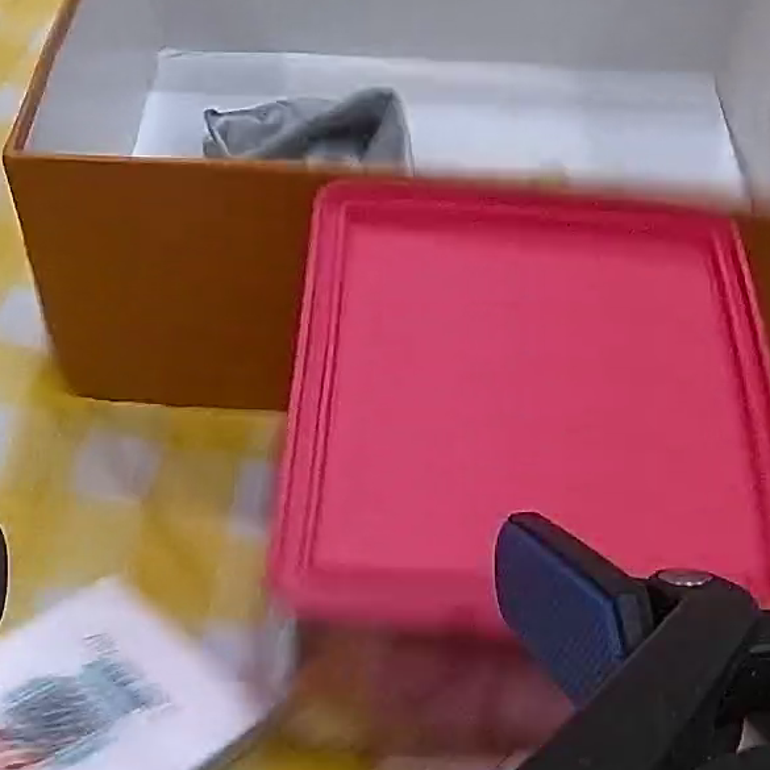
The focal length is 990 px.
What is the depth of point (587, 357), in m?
0.215
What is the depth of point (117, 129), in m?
0.401
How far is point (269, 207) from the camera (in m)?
0.263
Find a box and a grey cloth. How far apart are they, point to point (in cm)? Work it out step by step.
Box: pixel (591, 33), depth ≈ 43.6 cm
Grey cloth: pixel (358, 128), depth ≈ 38.9 cm
Difference across the image ≈ 13.2 cm
Depth difference = 43.6 − 38.9 = 4.7 cm
Distance = √(difference across the image² + depth difference²) = √(13.2² + 4.7²) = 14.0 cm
